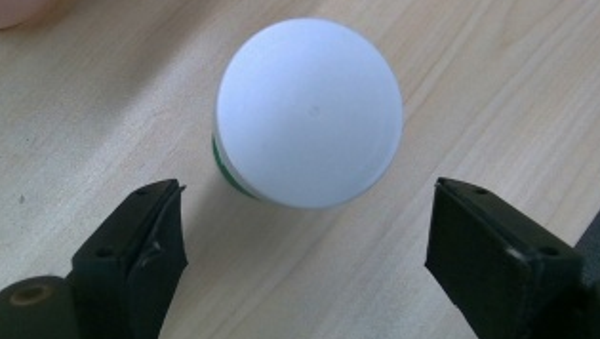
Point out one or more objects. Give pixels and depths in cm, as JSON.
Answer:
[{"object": "bottle", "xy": [307, 113], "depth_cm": 8.6}]

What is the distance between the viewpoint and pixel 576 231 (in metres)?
0.168

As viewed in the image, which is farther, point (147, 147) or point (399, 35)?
point (399, 35)

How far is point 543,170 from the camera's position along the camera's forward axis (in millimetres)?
167

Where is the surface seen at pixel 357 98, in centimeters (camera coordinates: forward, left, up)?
(8.8, -1.2, 1.5)

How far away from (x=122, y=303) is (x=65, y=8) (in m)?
0.105

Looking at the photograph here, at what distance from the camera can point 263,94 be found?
0.084 meters

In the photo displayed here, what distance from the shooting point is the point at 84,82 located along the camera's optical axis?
0.414 feet

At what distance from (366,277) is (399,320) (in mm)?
20

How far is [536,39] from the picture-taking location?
169mm

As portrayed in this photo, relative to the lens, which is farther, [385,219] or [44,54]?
[385,219]

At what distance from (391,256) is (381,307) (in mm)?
19

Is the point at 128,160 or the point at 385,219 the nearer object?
the point at 128,160

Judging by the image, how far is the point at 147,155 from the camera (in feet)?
0.428

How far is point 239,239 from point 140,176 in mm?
38

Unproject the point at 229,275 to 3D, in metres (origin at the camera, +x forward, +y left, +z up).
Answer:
(0.135, 0.024, -0.035)

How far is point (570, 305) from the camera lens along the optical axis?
71mm

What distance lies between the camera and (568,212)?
16.8 centimetres
